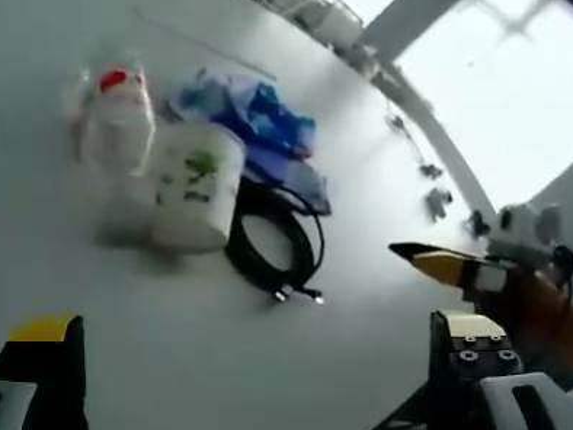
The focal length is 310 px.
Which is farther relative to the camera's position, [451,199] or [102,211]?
[451,199]

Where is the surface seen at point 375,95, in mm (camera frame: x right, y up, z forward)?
(434, 551, 1337)

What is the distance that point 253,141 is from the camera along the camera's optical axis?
0.347 metres

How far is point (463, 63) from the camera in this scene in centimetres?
214.5

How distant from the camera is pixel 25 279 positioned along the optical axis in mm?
128

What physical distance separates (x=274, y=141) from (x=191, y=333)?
0.816ft

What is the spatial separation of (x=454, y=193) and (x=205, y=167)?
1.588m

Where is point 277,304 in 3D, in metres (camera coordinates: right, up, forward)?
(-0.007, -0.078, 0.261)

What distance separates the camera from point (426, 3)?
231.2 cm

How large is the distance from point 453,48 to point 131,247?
2.986m

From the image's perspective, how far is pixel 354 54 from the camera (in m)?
2.144

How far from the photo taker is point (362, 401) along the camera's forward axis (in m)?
0.265

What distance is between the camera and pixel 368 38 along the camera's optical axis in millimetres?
2812

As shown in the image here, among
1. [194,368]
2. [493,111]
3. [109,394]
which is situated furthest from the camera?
[493,111]

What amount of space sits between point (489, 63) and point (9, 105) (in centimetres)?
292.5

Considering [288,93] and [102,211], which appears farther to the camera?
[288,93]

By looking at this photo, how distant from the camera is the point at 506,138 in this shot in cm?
192.5

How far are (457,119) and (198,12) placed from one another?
2.387 metres

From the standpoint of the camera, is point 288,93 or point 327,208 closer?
point 327,208

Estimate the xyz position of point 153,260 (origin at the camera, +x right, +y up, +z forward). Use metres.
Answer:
(-0.092, -0.034, 0.201)

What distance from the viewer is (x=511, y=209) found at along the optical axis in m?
0.280

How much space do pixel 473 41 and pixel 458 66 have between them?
297 mm

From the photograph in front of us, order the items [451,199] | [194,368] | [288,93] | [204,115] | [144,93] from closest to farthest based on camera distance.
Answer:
[194,368] → [144,93] → [204,115] → [288,93] → [451,199]
